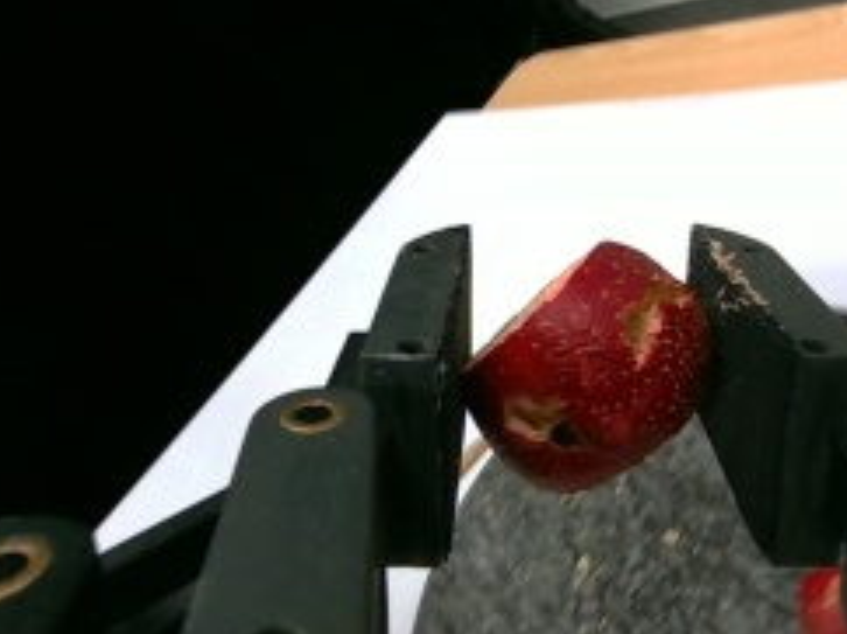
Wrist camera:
To grasp the red fruit at 582,380, what opening width is needed?
approximately 2.9cm
In this picture, how far from the camera is the red fruit at 582,380?
approximately 8.3cm
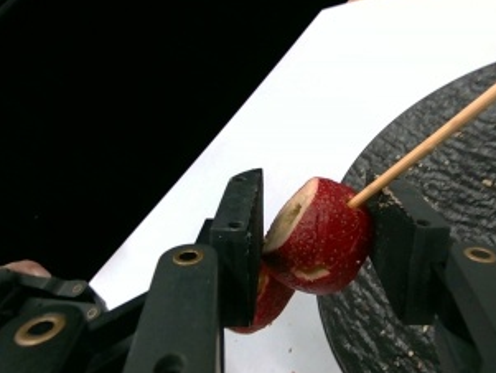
In this picture, how far from the camera is the red fruit at 317,245?
approximately 8.5cm
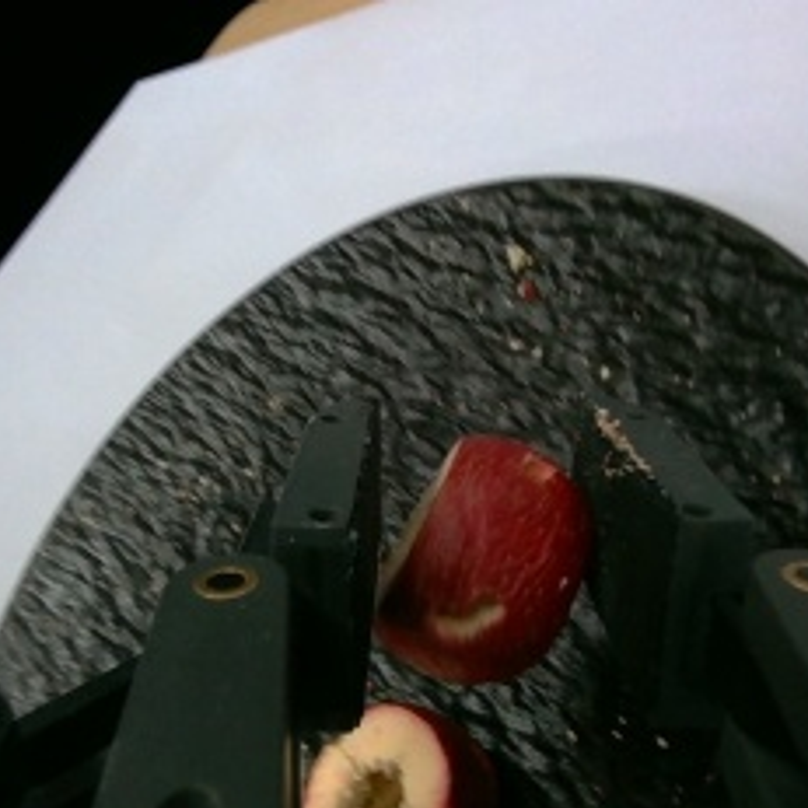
In this picture, how far from the camera is the red fruit at 480,575?
approximately 8.5cm
